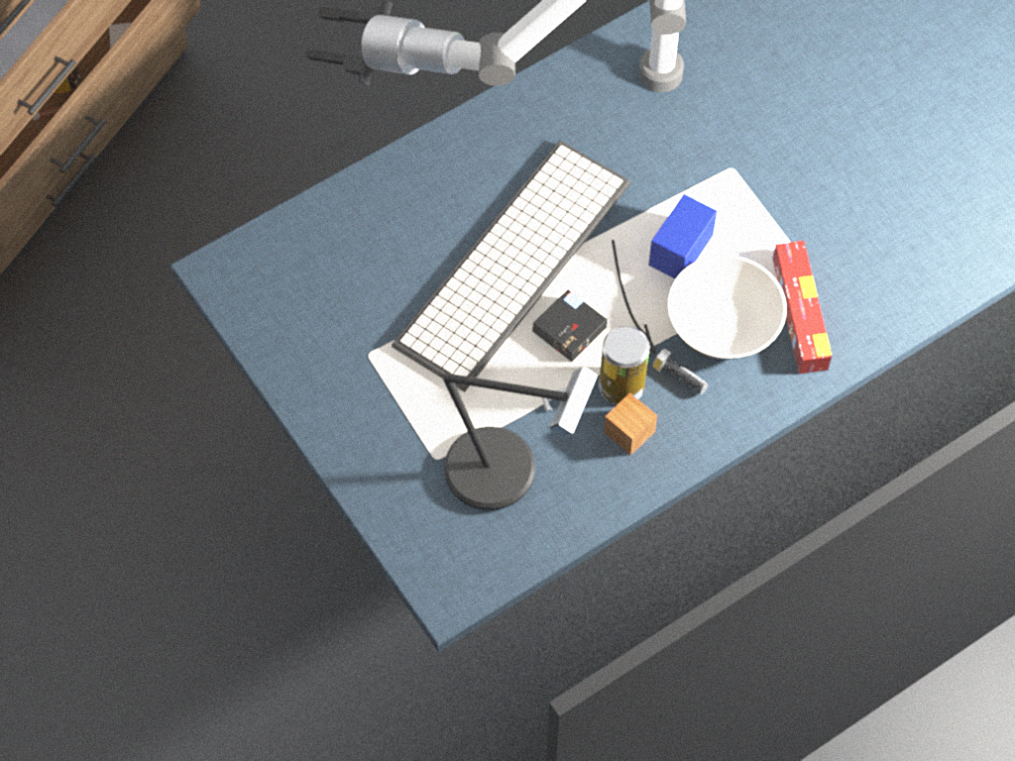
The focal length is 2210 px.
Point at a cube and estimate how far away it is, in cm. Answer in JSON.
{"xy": [630, 423], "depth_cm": 310.6}
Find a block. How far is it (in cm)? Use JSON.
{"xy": [682, 236], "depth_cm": 322.5}
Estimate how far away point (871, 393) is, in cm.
386.8
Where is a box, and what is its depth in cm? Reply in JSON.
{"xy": [570, 325], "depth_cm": 320.5}
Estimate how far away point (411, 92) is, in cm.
416.6
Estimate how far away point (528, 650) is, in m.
3.64
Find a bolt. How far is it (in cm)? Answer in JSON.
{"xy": [679, 371], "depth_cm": 317.8}
